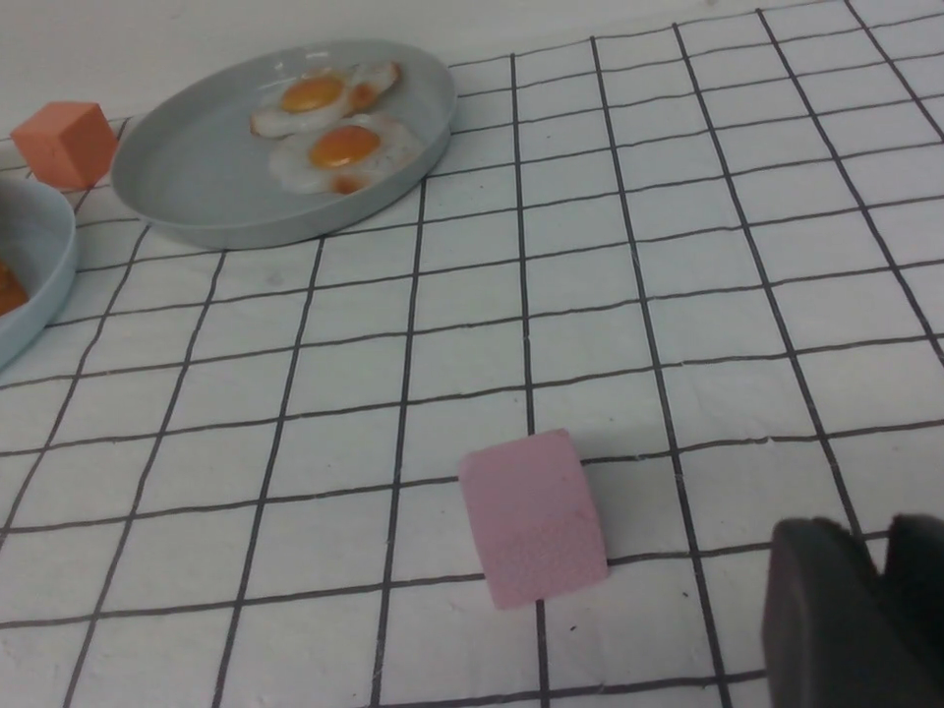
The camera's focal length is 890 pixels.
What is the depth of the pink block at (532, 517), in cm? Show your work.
Actual size ≈ 4.8 cm
Edge pixels: (511, 442), (554, 595)
Size in the image = √((554 − 511)² + (595 − 442)²) = 159 px
Depth = focal length × actual size / size in the image = 890 × 4.8 / 159 = 26.9 cm
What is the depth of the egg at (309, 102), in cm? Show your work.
Actual size ≈ 9.3 cm
Edge pixels: (250, 129), (397, 64)
Size in the image = √((397 − 250)² + (129 − 64)²) = 161 px
Depth = focal length × actual size / size in the image = 890 × 9.3 / 161 = 51.4 cm
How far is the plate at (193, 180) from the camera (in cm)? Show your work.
Actual size ≈ 18.6 cm
Edge pixels: (116, 193), (456, 100)
Size in the image = √((456 − 116)² + (193 − 100)²) = 352 px
Depth = focal length × actual size / size in the image = 890 × 18.6 / 352 = 47.0 cm
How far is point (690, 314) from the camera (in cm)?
35.1
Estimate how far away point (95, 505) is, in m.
0.33
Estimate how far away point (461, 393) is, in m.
0.34
